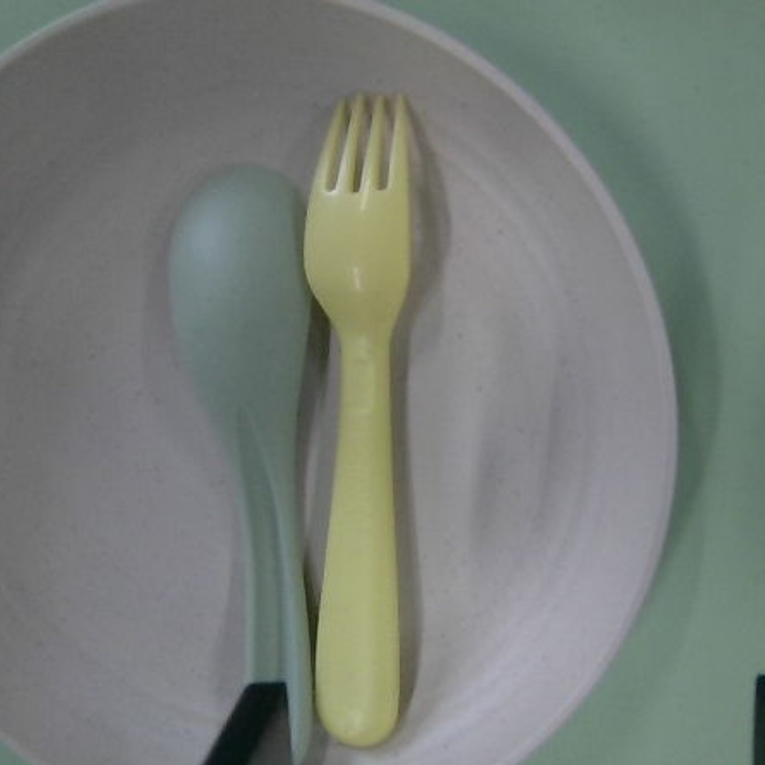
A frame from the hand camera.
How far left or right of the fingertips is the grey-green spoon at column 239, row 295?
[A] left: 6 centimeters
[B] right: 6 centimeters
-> A
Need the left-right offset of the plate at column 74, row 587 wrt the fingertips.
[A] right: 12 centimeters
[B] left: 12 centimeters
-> B
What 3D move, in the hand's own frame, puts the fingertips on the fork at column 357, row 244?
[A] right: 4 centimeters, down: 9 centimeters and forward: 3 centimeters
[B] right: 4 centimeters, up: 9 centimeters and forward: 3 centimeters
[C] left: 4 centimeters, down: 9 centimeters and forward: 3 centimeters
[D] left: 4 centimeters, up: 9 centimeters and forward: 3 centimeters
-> D
